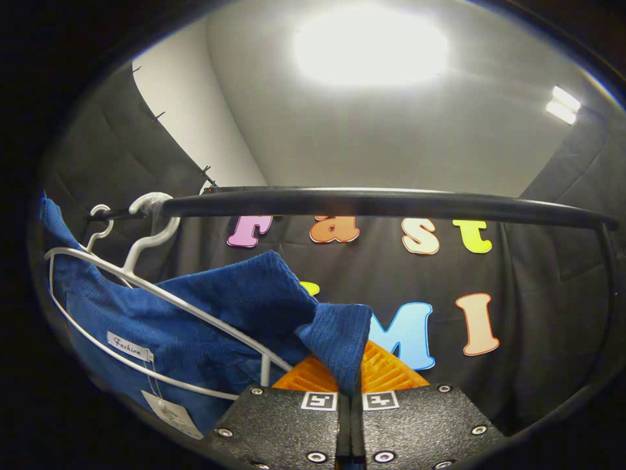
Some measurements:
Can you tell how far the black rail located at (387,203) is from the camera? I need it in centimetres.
10.5
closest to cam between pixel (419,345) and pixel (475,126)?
pixel (419,345)
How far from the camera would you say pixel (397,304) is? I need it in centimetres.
64.1
